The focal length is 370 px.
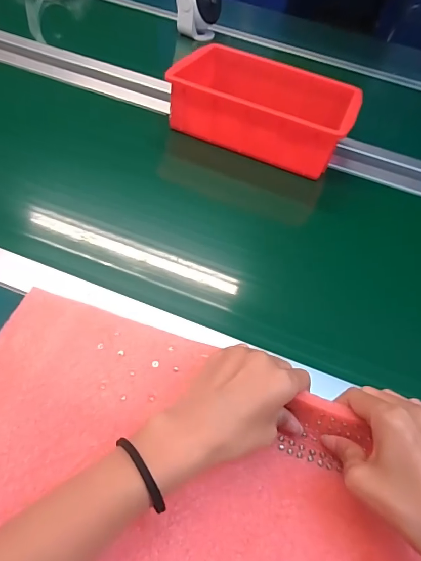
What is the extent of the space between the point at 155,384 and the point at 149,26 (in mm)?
1153

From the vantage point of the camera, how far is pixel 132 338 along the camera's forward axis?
1.137 feet

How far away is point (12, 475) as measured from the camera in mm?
268

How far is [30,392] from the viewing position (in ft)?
1.006

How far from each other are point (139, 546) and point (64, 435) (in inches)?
3.81

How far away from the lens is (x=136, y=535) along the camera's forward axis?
255 mm

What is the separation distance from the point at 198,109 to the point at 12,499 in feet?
1.860

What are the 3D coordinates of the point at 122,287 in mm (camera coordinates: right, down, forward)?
(-257, 21, 1087)

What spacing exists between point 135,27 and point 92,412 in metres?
1.177

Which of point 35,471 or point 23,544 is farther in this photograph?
point 35,471

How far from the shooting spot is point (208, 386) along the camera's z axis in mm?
264

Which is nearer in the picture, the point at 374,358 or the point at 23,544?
the point at 23,544

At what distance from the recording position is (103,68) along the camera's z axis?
0.838m

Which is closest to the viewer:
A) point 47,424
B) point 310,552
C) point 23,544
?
point 23,544

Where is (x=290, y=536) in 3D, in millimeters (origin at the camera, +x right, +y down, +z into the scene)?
(57, 185, 267)

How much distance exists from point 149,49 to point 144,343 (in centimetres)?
109.7

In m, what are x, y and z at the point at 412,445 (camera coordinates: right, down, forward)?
(0.128, 0.104, 0.235)

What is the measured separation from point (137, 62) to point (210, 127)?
0.704 meters

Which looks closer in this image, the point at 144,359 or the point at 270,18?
the point at 144,359

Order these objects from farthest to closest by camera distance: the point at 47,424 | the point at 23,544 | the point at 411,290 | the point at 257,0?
the point at 257,0 > the point at 411,290 > the point at 47,424 > the point at 23,544

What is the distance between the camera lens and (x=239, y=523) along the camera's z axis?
0.881 ft

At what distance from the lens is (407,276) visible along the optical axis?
115.2 centimetres

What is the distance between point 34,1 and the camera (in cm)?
101.7
